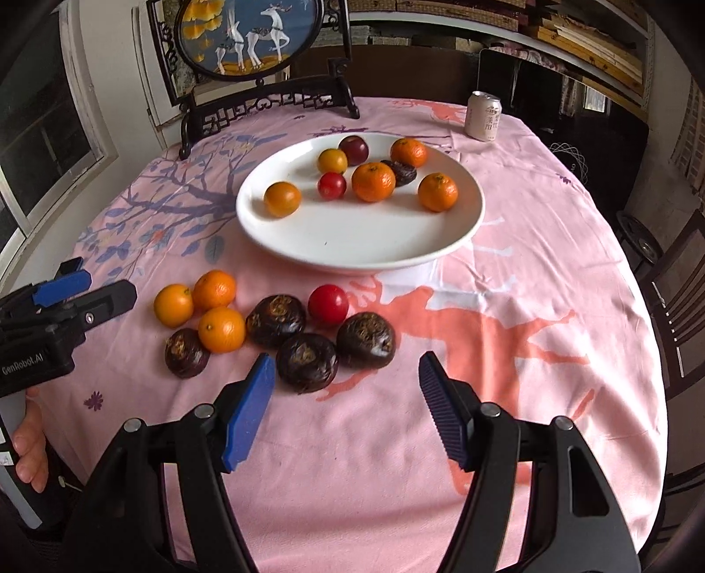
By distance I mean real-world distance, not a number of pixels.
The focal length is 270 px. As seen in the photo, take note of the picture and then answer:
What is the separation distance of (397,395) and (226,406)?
0.12m

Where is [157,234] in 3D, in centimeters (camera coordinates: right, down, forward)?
(-25.3, -7.2, 29.0)

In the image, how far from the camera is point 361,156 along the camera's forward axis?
0.31m

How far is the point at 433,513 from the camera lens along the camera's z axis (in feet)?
0.37

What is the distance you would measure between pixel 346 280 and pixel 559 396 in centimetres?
19.8

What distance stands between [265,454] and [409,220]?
238 millimetres

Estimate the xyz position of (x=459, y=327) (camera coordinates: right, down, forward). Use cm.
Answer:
(8.3, 2.9, 19.2)

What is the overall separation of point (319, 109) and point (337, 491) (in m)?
0.67

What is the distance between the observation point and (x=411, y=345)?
0.615 ft

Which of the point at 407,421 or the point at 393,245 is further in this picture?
the point at 393,245

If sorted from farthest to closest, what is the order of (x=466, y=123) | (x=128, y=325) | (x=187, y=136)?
(x=187, y=136) → (x=466, y=123) → (x=128, y=325)

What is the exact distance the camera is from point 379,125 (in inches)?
17.23

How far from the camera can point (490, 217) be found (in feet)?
0.87

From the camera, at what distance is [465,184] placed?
26.3 centimetres

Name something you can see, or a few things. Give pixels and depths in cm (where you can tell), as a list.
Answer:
- black stand [247,39]
- white plate [352,246]: 24.1 cm
- red fruit [328,303]: 18.4 cm
- drink can [483,115]: 36.5 cm

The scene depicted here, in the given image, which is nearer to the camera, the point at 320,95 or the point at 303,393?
the point at 303,393

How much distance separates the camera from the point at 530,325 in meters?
0.18

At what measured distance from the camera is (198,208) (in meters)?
0.31
